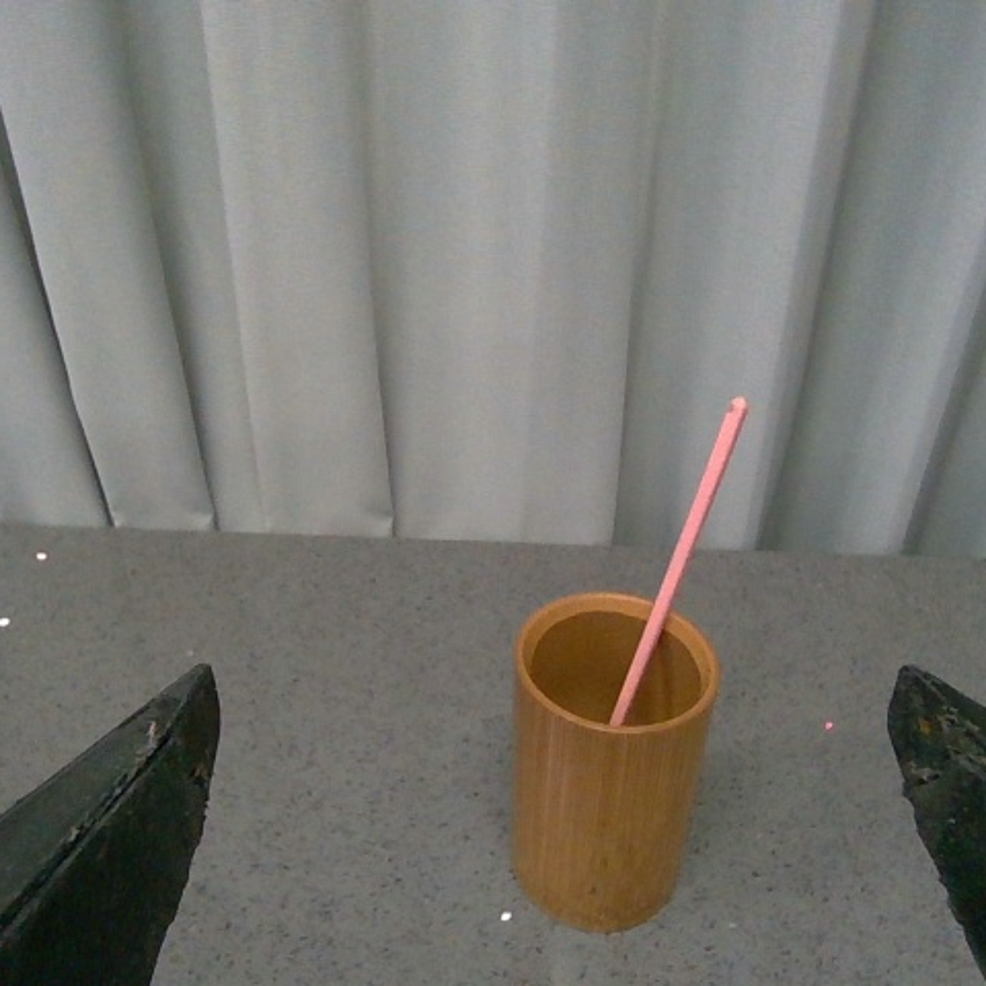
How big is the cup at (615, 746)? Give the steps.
Physical span ≈ 14.8 cm
Endpoints: (613, 929), (618, 594)
Apparent span = √((618 − 613)² + (929 − 594)²) = 335 px
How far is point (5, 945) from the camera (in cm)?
6.2
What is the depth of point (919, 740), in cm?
9.4
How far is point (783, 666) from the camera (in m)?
0.510
